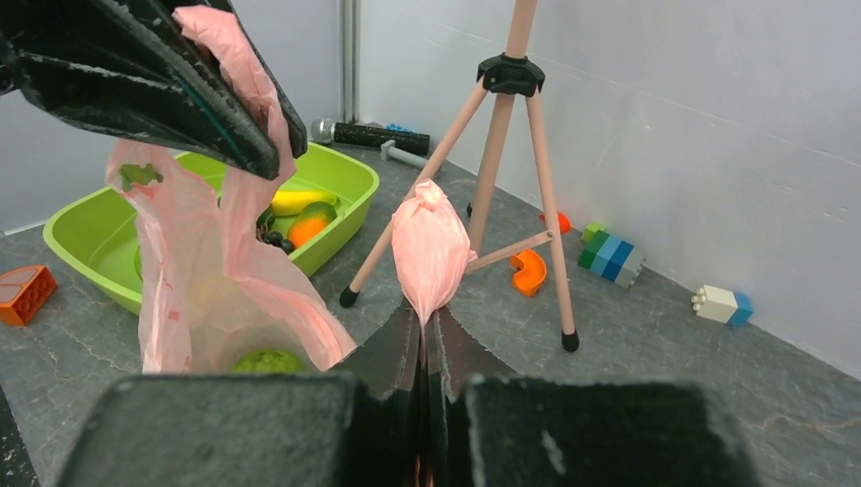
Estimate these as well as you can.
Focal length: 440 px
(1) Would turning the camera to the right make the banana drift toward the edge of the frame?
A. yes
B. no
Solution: A
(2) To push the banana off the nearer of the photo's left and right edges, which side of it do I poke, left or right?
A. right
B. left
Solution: A
